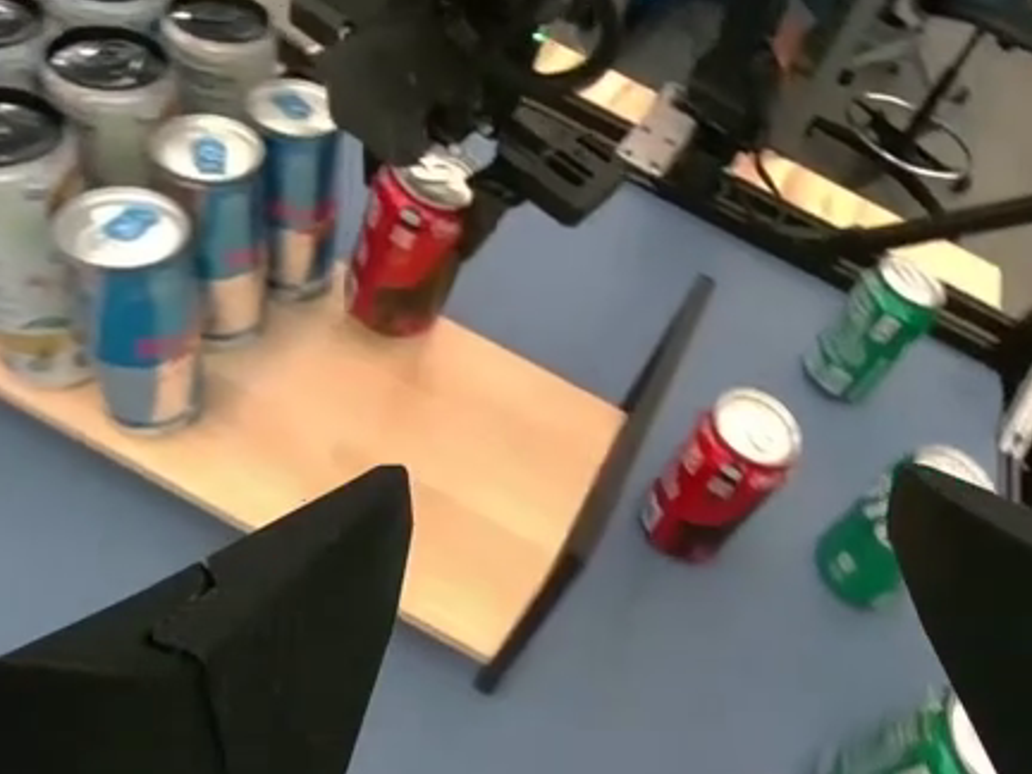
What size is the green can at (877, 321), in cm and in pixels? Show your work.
Physical size ≈ 12.7 cm
Edges: (817, 385), (924, 273)
Size in pixels = √((924 - 817)² + (385 - 273)²) = 155 px
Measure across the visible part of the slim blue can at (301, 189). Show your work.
Physical size ≈ 13.4 cm
Edges: (288, 80), (315, 294)
Size in pixels = √((315 - 288)² + (294 - 80)²) = 216 px
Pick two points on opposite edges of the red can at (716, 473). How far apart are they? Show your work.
Physical size ≈ 5.8 cm
Edges: (681, 449), (761, 505)
Size in pixels = √((761 - 681)² + (505 - 449)²) = 98 px
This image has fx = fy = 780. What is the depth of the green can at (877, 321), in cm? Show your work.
Depth = focal length × physical size / size in pixels = 780 × 12.7 / 155 = 63.9 cm
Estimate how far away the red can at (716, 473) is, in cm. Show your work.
Depth = focal length × physical size / size in pixels = 780 × 5.8 / 98 = 46.2 cm
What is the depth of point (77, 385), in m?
0.430
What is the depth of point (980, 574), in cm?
8.6
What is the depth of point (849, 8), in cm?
202.1
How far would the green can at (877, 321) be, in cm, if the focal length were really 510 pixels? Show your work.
Depth = focal length × physical size / size in pixels = 510 × 12.7 / 155 = 41.8 cm
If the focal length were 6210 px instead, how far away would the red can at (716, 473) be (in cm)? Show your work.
Depth = focal length × physical size / size in pixels = 6210 × 5.8 / 98 = 367.5 cm
